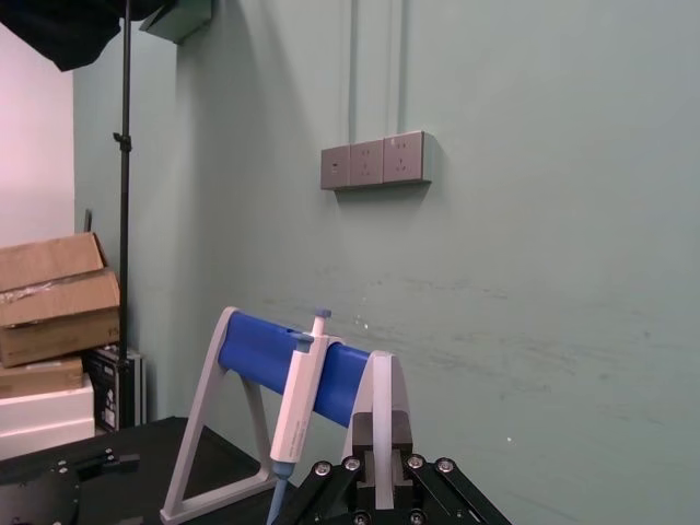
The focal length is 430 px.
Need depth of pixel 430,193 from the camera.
Approximately 789 mm.
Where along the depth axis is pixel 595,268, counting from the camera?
609 mm from the camera.
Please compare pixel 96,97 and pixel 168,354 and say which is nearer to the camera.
It's pixel 168,354.
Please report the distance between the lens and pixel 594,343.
Somewhere near 612 mm.
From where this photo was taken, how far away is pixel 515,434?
Somewhere near 690 mm.
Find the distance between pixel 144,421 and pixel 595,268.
I'd say 1650 mm.
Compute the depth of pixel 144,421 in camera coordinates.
Depth: 1641 mm.
